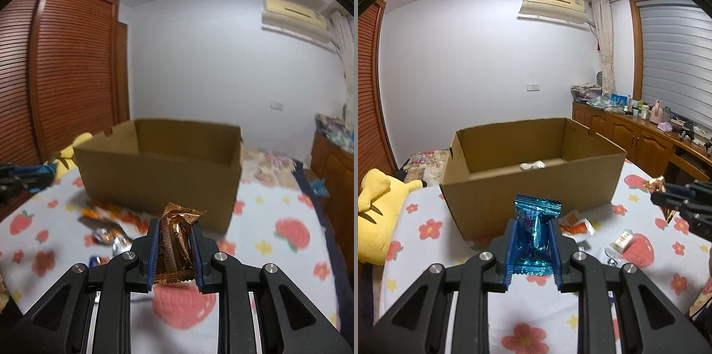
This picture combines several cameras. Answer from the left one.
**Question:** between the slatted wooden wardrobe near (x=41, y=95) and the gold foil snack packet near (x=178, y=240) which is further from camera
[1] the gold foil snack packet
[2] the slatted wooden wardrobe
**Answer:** [2] the slatted wooden wardrobe

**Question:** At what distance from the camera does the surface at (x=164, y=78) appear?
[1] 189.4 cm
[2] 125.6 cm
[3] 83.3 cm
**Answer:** [1] 189.4 cm

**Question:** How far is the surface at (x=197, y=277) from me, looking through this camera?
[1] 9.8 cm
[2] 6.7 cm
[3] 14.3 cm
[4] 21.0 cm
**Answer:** [2] 6.7 cm

